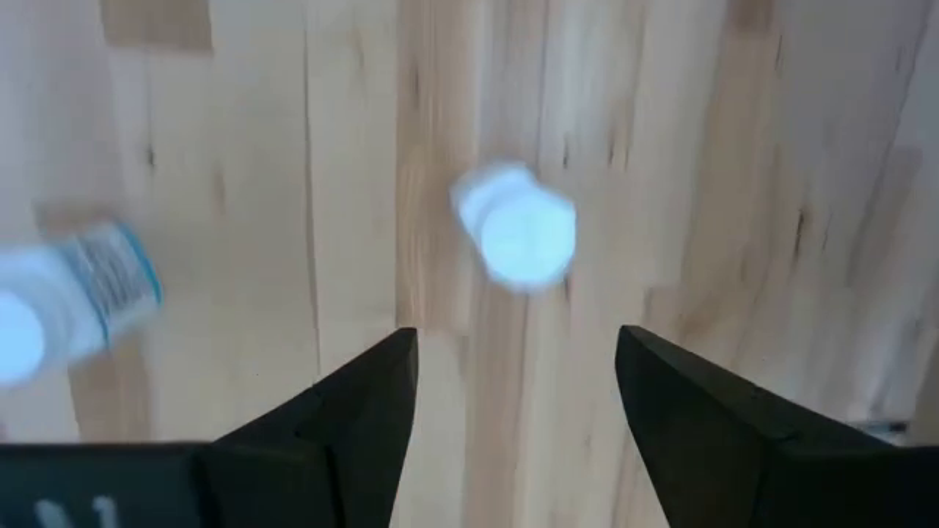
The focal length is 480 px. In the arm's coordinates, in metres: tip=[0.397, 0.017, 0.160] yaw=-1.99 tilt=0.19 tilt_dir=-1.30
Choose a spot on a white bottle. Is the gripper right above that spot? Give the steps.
White bottle: pixel (79, 285)
Spot straight below the gripper: (450, 230)
Error right in the picture: about -0.158 m
Error up in the picture: about -0.009 m
Picture right, in the arm's axes = (cos(yaw), sin(yaw)) = (cos(-1.99), sin(-1.99)) = (-0.407, -0.913)
Picture up, in the arm's axes = (-sin(yaw), cos(yaw)) = (0.913, -0.407)
Move = error right * picture right + error up * picture up = -0.158 * (-0.407, -0.913) + (-0.009) * (0.913, -0.407) = (0.056, 0.148) m
New position = tip + move = (0.397, 0.017) + (0.056, 0.148) = (0.453, 0.165) m
Distance to move = sqrt(0.056^2 + 0.148^2) = 0.158 m
Lined up (within 0.02 m)? 0.158 >= 0.02, so no
